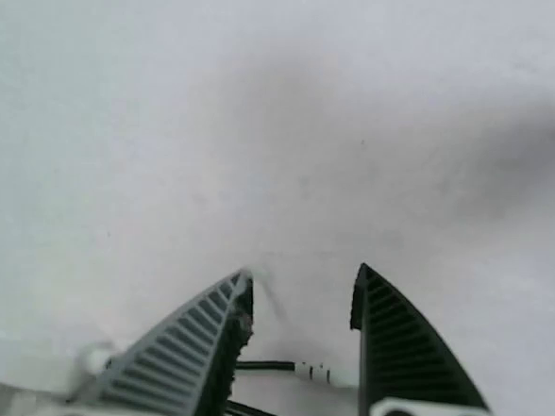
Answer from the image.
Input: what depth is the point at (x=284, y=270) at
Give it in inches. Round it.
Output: 7 in
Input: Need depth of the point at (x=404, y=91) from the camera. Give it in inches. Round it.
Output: 7 in
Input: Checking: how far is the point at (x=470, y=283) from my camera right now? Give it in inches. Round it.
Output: 7 in
